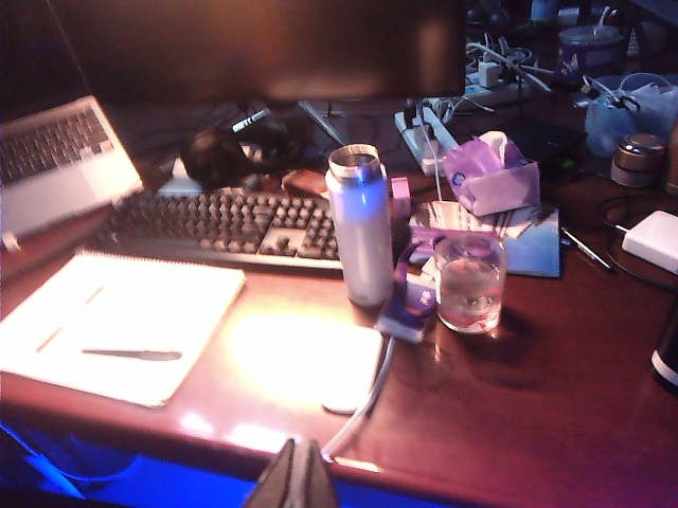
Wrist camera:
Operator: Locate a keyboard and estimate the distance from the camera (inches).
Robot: (224, 222), 29.7 in
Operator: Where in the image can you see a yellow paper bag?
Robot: This photo doesn't show any yellow paper bag.
